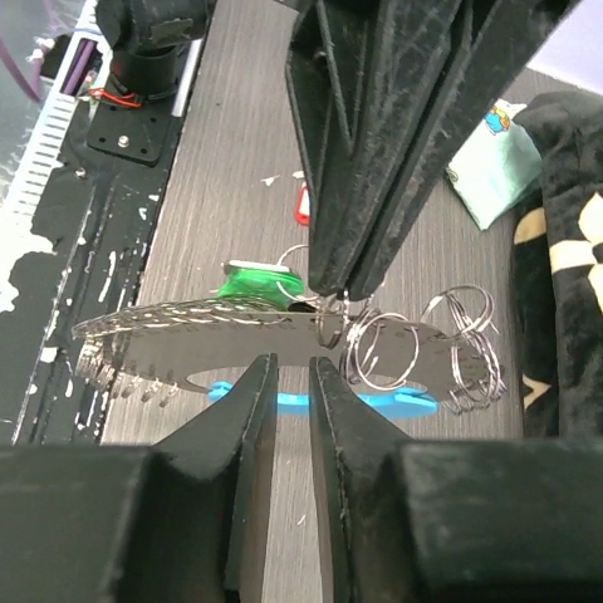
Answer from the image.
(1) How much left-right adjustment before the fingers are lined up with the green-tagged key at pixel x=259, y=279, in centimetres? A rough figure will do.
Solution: 1 centimetre to the left
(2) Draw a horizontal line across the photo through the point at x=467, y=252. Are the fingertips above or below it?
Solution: below
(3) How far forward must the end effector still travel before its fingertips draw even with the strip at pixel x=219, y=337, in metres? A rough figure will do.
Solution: ~0.02 metres
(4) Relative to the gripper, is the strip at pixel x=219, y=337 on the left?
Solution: yep
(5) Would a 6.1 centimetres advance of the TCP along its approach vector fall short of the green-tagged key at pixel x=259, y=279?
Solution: nope
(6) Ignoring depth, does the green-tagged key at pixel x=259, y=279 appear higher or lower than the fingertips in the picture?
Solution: higher
